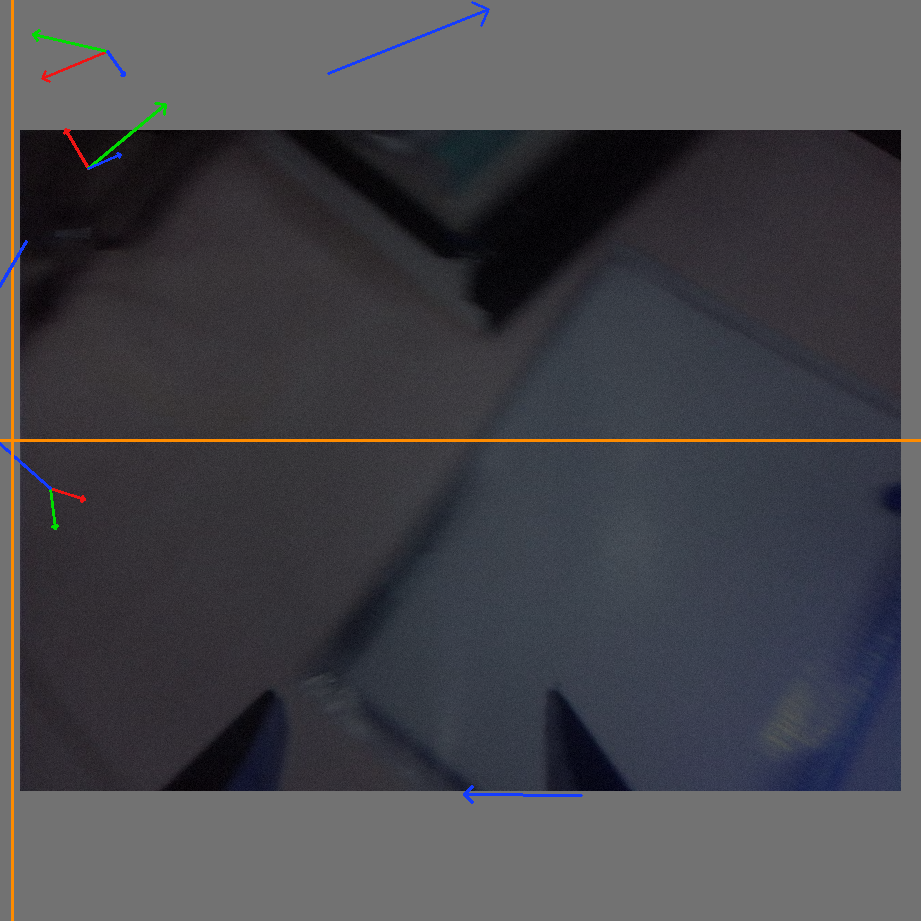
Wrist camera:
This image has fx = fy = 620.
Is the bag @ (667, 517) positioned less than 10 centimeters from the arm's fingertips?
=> No.
